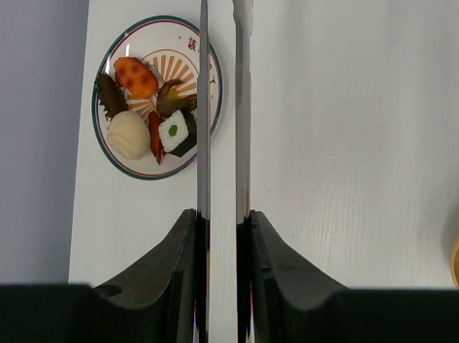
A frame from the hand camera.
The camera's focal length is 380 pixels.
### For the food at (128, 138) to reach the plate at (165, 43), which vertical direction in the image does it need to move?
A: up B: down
A

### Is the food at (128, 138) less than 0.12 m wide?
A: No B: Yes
B

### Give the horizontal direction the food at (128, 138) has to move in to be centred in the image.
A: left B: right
B

